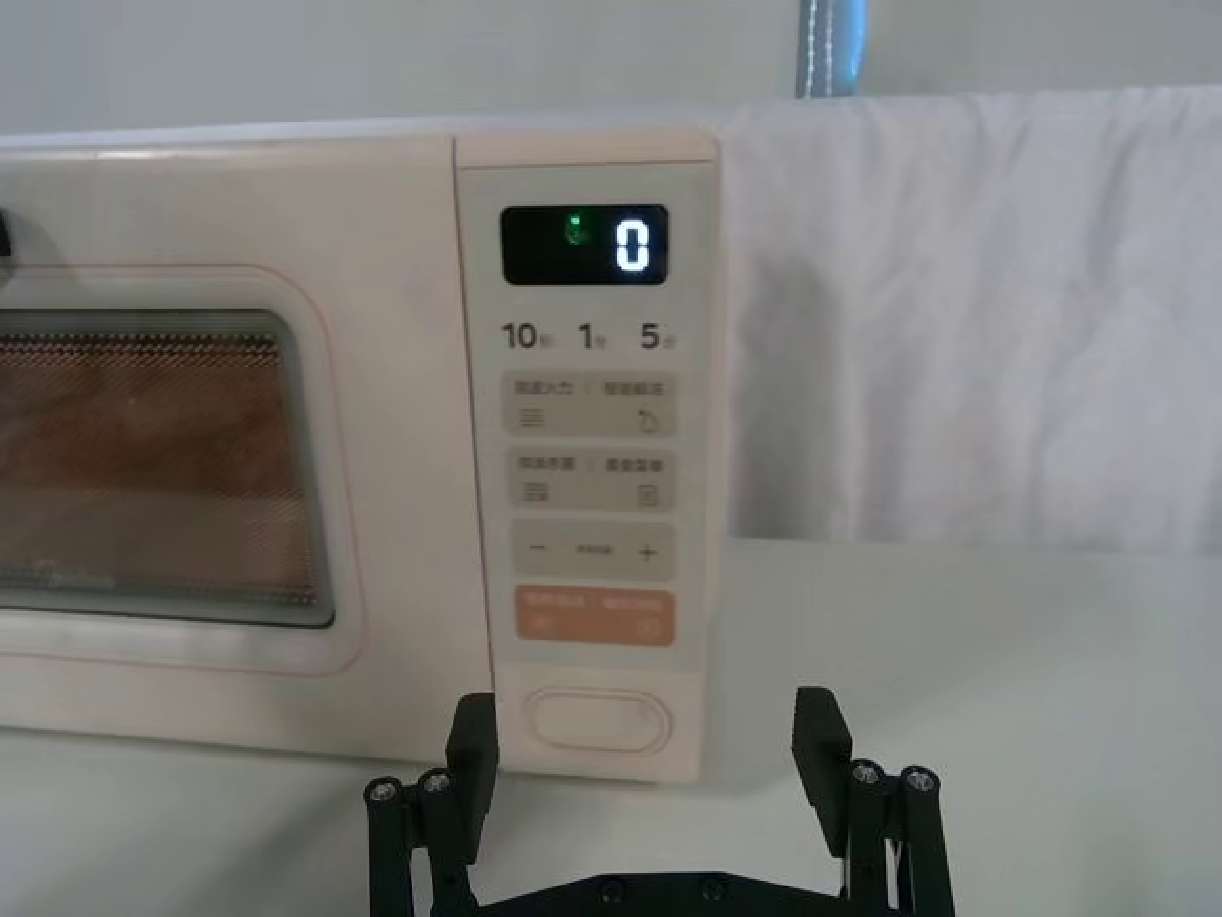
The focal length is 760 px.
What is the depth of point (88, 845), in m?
0.289
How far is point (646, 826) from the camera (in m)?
0.298
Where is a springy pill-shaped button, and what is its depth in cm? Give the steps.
Position in the image: (598, 719)
Endpoints: (527, 719), (671, 719)
Size in pixels = 671 - 527 = 144 px
Real size ≈ 5.7 cm
Distance = focal length * real size / size in pixels = 760 * 5.7 / 144 = 30.1 cm
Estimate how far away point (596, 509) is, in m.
0.264
